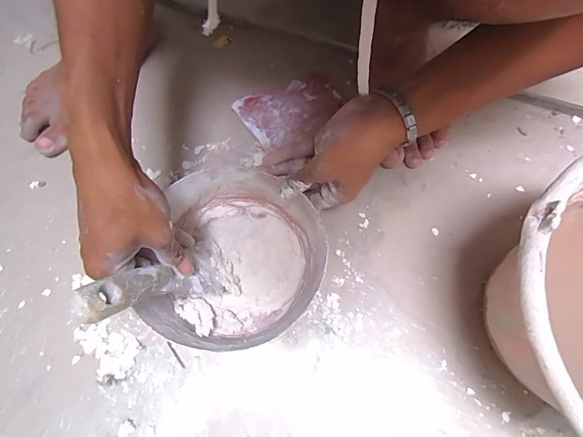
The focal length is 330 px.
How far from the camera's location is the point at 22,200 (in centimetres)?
41.9

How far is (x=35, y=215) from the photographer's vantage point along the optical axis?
1.344ft

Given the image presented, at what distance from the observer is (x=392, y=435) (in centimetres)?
32.2

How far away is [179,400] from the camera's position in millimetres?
337

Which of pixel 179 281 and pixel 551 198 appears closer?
pixel 551 198

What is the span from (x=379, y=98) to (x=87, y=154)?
23.7cm

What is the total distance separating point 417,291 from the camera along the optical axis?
1.208 ft

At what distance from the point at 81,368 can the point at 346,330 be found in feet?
0.941

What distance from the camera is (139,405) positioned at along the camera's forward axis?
336 millimetres

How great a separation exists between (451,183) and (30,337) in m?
0.524

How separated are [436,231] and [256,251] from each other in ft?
0.710

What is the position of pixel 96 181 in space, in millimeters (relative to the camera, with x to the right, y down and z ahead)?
(-142, -27, 237)

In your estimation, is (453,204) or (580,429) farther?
(453,204)

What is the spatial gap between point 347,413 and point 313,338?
0.259 ft

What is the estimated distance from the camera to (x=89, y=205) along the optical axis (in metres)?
0.244

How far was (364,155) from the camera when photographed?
11.41 inches

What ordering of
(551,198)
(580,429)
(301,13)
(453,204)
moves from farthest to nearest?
(301,13) > (453,204) > (551,198) > (580,429)

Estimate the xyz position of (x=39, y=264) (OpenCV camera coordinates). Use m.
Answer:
(-0.299, 0.055, 0.386)

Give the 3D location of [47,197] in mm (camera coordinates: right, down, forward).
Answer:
(-313, -27, 418)

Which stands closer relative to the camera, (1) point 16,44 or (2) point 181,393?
(2) point 181,393

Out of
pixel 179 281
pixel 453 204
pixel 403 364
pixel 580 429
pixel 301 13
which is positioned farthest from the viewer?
pixel 301 13

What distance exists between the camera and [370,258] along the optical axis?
380mm

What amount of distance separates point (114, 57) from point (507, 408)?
47.9 cm
